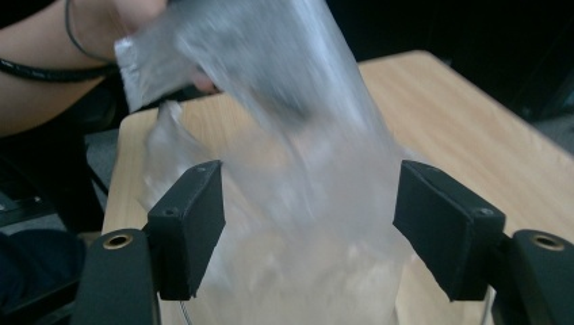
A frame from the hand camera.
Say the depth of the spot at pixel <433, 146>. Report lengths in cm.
41.1 centimetres
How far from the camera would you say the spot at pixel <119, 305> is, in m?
0.049 metres
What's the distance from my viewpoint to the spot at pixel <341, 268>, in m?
0.298 metres
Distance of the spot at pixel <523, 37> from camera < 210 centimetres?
Yes
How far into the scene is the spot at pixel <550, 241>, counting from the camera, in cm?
6.3 centimetres
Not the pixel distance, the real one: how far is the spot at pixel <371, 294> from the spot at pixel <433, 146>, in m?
0.233 metres
